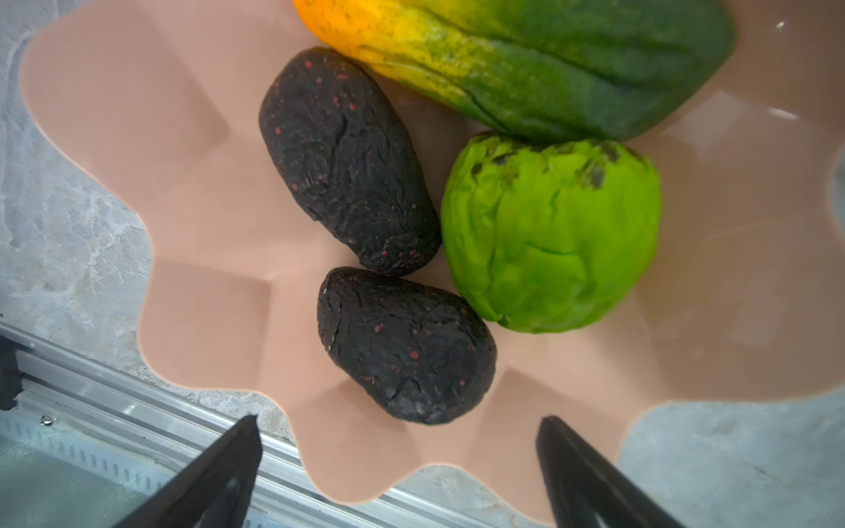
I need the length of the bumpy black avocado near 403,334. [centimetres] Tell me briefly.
Somewhere around 7 centimetres.

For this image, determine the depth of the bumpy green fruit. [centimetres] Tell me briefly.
The depth is 8 centimetres.

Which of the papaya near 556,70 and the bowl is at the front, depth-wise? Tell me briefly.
The papaya is closer to the camera.

